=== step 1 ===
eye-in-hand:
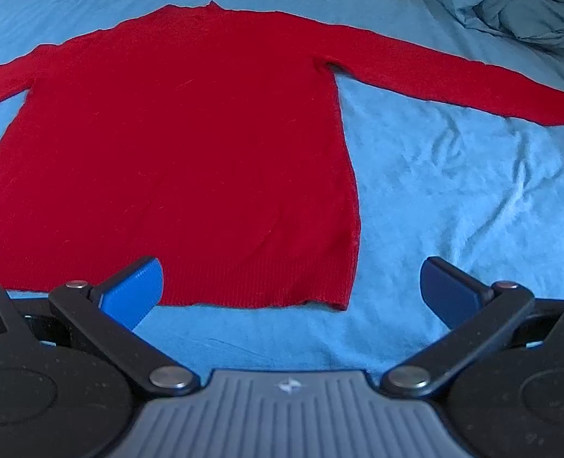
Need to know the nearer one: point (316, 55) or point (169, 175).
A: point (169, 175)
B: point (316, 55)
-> A
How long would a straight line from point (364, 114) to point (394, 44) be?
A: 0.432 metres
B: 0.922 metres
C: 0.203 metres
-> C
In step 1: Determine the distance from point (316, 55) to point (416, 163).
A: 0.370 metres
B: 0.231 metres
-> B
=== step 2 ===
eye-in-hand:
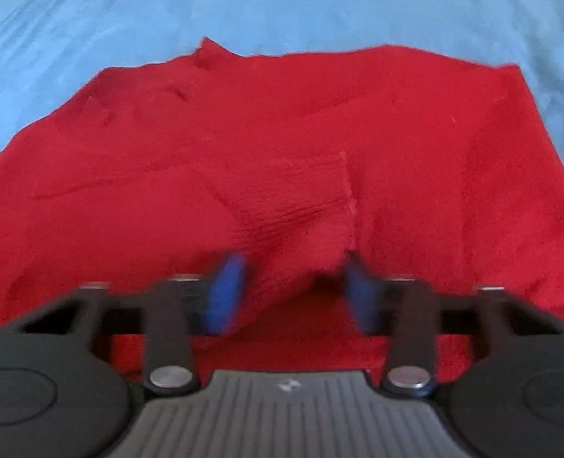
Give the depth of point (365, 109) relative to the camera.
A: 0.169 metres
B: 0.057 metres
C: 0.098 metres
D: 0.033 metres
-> A
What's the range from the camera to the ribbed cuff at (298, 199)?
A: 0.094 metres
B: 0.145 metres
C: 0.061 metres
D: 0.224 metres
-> B
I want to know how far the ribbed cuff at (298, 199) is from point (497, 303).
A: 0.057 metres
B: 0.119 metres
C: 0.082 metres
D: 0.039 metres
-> C
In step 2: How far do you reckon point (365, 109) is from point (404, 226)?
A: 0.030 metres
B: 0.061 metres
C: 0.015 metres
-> B
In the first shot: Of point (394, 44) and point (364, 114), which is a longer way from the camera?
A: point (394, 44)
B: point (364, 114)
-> A
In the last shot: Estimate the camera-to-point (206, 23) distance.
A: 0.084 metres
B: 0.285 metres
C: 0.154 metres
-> B
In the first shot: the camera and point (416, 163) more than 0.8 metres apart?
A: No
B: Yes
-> A
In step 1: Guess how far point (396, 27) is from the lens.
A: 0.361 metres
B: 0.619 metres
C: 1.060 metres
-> B
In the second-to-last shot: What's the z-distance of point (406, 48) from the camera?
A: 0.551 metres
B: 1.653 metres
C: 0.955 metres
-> A
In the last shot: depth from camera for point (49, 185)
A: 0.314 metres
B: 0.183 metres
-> B
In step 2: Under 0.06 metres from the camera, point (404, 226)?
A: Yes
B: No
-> B
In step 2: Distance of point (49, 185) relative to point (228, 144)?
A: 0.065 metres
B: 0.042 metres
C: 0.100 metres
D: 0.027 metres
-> C
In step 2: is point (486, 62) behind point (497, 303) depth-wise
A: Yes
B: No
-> A
